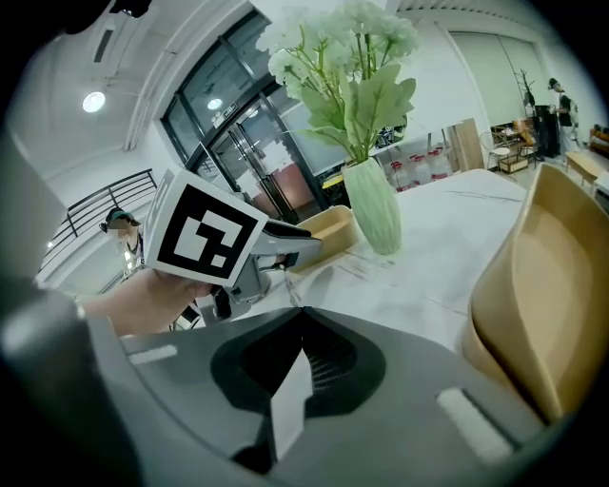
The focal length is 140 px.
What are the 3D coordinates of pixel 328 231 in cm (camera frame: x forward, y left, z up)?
(33.2, -5.6, 1.4)

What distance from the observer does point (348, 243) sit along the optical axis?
9.56 inches

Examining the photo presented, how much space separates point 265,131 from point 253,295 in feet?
9.74

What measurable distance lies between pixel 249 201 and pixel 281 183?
913 millimetres

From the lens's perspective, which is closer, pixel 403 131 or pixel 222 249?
pixel 222 249

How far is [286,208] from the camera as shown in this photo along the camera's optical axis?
9.838 ft

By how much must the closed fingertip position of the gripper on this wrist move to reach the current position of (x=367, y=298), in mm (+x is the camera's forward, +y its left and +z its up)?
(44, -79, -16)

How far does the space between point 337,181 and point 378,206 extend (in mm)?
2161

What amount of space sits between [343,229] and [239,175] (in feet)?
10.75

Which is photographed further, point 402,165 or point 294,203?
point 294,203

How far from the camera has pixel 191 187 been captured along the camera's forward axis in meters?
0.08

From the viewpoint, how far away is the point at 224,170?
281.3 centimetres

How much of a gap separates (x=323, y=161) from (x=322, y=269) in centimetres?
256.1

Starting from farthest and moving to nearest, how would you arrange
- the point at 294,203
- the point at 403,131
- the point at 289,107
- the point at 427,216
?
the point at 294,203 > the point at 289,107 > the point at 403,131 > the point at 427,216

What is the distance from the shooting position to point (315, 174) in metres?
2.50

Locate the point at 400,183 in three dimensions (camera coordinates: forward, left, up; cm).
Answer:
(145.0, -111.5, 64.0)

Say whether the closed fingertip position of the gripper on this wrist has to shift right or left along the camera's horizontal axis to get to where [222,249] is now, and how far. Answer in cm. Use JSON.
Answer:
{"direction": "left", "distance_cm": 5.1}

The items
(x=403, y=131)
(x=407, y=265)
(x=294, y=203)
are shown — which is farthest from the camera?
(x=294, y=203)

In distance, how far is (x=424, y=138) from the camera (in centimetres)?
126.2

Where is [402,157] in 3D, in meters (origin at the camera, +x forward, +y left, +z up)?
(1.459, -1.210, 1.001)

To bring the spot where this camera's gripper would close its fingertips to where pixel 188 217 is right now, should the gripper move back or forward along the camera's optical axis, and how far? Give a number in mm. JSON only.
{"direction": "back", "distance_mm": 24}

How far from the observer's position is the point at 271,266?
0.517 ft

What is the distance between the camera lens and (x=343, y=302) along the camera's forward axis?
0.537ft

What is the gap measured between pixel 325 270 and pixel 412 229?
0.15 meters

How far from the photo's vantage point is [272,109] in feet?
6.52

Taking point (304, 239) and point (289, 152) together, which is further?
point (289, 152)

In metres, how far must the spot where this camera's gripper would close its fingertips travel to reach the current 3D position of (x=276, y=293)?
0.15
